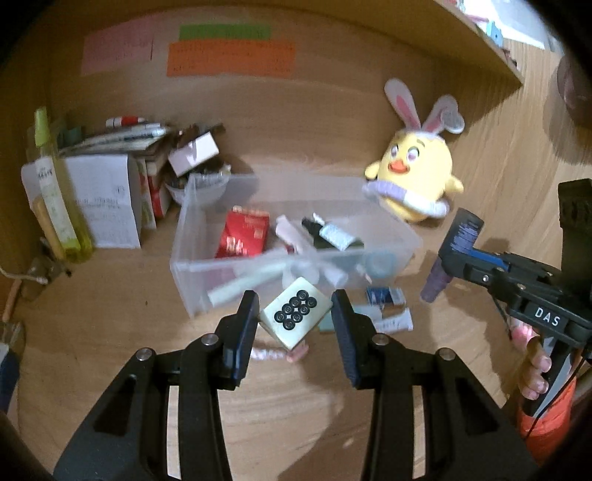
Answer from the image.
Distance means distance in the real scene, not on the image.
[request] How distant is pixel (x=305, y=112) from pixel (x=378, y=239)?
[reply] About 251 mm.
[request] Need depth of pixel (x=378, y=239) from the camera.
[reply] Approximately 314 mm.
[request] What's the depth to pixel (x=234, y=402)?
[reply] 149 mm from the camera.
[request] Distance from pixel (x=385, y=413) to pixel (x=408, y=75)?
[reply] Looks like 521 mm.
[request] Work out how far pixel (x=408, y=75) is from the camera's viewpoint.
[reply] I'd say 333 mm.
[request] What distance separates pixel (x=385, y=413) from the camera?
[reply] Depth: 44 mm.
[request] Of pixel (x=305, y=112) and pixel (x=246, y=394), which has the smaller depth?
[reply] It's pixel (x=246, y=394).
